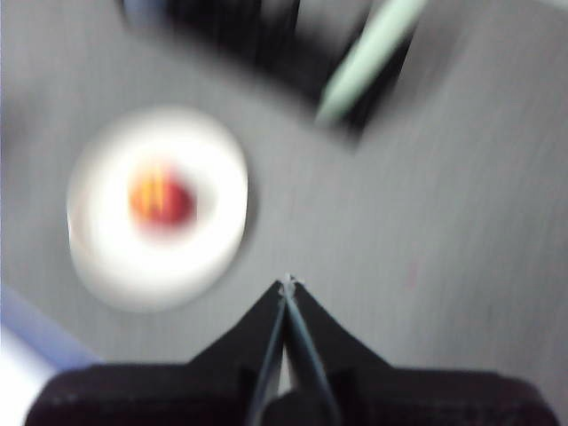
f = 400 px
**Question:** If I'm looking through this camera, how far away is the surface at (548,256)? Answer in millimetres.
**Answer:** The surface at (548,256) has a depth from the camera of 462 mm.

**Question:** Looking at this photo, is the plate at (214,160) farther from the camera than the apple at (161,202)? (yes/no)
**Answer:** Yes

**Question:** distance the surface at (74,26) and the surface at (483,270)
Answer in millimetres.
**Answer:** A straight line from the surface at (74,26) to the surface at (483,270) would be 670 mm long.

**Question:** Please report the distance between the lens and the surface at (459,43). Answer in millimetres.
**Answer:** From the viewpoint of this photo, the surface at (459,43) is 617 mm away.

**Question:** The surface at (115,332) is less than 850 mm from camera, true? (yes/no)
**Answer:** Yes

